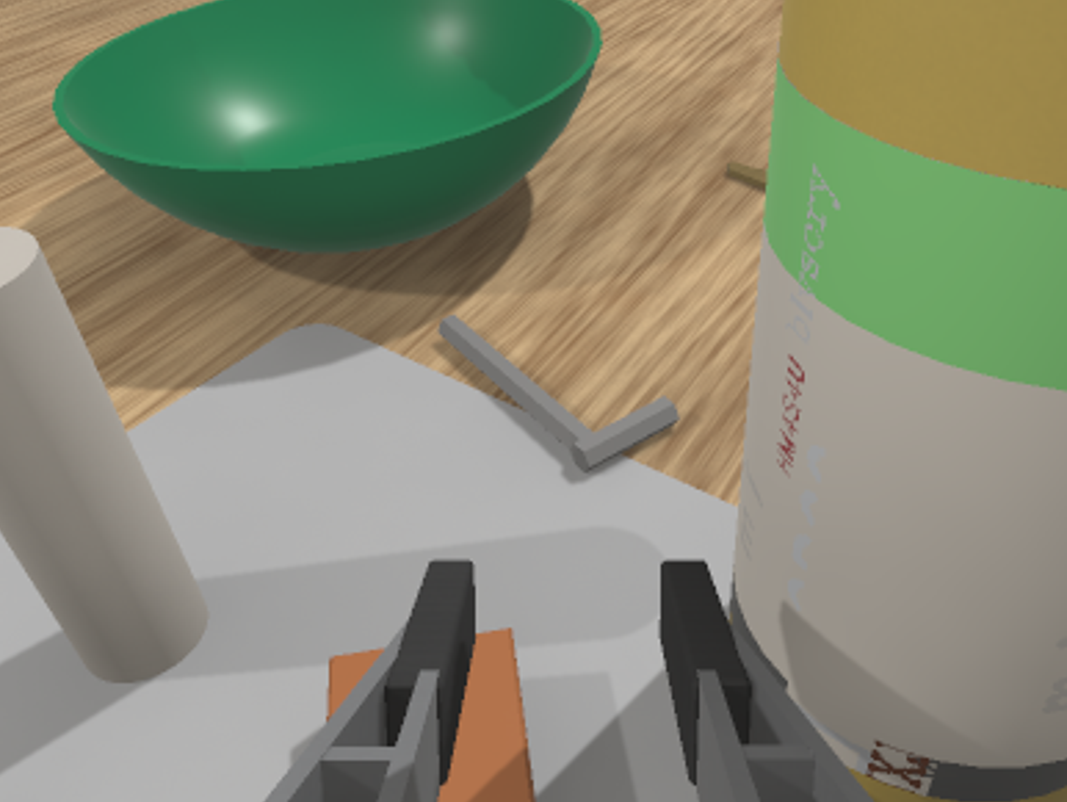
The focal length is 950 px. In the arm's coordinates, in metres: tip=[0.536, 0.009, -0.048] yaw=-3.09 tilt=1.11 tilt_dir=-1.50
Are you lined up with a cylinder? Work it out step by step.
Cylinder: pixel (37, 441)
Spot straight below the gripper: (582, 769)
Gap right in the picture: about -0.083 m
Gap up in the picture: about 0.024 m
Picture right, in the arm's axes = (cos(yaw), sin(yaw)) = (cos(-3.09), sin(-3.09)) = (-0.999, -0.052)
Picture up, in the arm's axes = (-sin(yaw), cos(yaw)) = (0.052, -0.999)
Move = gap right * picture right + gap up * picture up = -0.083 * (-0.999, -0.052) + 0.024 * (0.052, -0.999) = (0.084, -0.020) m
Target = tip + move = (0.536, 0.009) + (0.084, -0.020) = (0.620, -0.011) m
Distance to move = sqrt(0.084^2 + (-0.020)^2) = 0.086 m
Lined up (within 0.02 m)? 0.086 >= 0.02, so no
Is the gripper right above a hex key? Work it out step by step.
Hex key: pixel (551, 413)
Spot straight below the gripper: (582, 769)
Gap right in the picture: about -0.006 m
Gap up in the picture: about 0.090 m
Picture right, in the arm's axes = (cos(yaw), sin(yaw)) = (cos(-3.09), sin(-3.09)) = (-0.999, -0.052)
Picture up, in the arm's axes = (-sin(yaw), cos(yaw)) = (0.052, -0.999)
Move = gap right * picture right + gap up * picture up = -0.006 * (-0.999, -0.052) + 0.090 * (0.052, -0.999) = (0.011, -0.090) m
Target = tip + move = (0.536, 0.009) + (0.011, -0.090) = (0.547, -0.081) m
Distance to move = sqrt(0.011^2 + (-0.090)^2) = 0.091 m
Lined up (within 0.02 m)? 0.091 >= 0.02, so no
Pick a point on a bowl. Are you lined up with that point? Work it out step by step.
Bowl: pixel (335, 100)
Spot straight below the gripper: (582, 769)
Gap right in the picture: about -0.094 m
Gap up in the picture: about 0.283 m
Picture right, in the arm's axes = (cos(yaw), sin(yaw)) = (cos(-3.09), sin(-3.09)) = (-0.999, -0.052)
Picture up, in the arm's axes = (-sin(yaw), cos(yaw)) = (0.052, -0.999)
Move = gap right * picture right + gap up * picture up = -0.094 * (-0.999, -0.052) + 0.283 * (0.052, -0.999) = (0.109, -0.278) m
Target = tip + move = (0.536, 0.009) + (0.109, -0.278) = (0.645, -0.269) m
Distance to move = sqrt(0.109^2 + (-0.278)^2) = 0.299 m
Lined up (within 0.02 m)? 0.299 >= 0.02, so no
